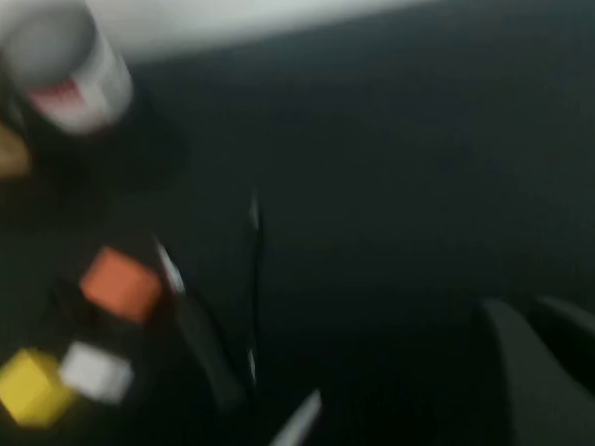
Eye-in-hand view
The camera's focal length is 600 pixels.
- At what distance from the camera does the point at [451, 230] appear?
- about 17 inches
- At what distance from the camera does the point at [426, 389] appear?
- about 16 inches
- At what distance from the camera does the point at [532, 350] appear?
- about 4 inches
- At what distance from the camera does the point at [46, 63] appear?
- about 18 inches
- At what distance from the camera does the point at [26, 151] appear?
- about 21 inches
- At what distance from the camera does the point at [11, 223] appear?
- about 20 inches
